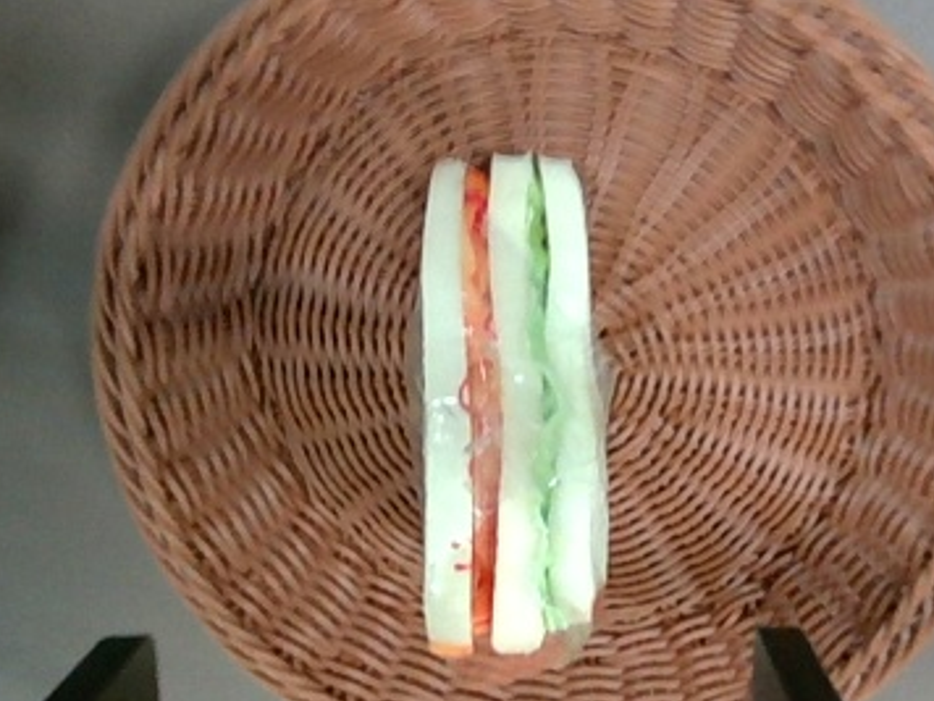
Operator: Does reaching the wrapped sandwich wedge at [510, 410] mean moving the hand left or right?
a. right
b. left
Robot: b
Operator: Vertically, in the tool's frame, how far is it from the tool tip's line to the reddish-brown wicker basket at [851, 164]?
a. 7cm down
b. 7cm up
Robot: b
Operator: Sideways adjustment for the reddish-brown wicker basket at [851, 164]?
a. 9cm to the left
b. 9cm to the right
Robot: b
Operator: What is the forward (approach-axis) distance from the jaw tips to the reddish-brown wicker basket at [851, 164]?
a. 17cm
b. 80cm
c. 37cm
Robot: a
